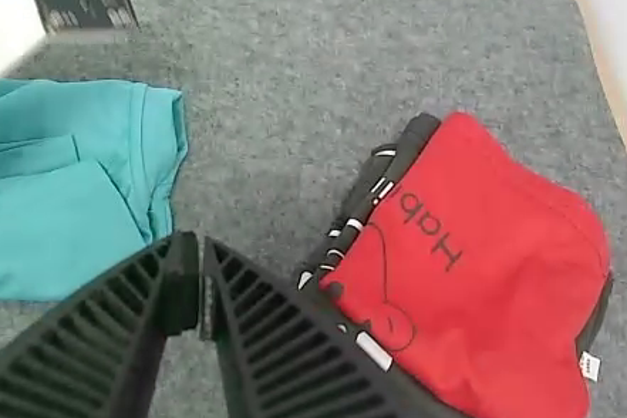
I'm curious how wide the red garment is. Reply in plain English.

My estimate is 12.8 cm.

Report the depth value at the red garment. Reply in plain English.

It's roughly 36.6 cm from the lens.

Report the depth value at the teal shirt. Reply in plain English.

About 33.9 cm.

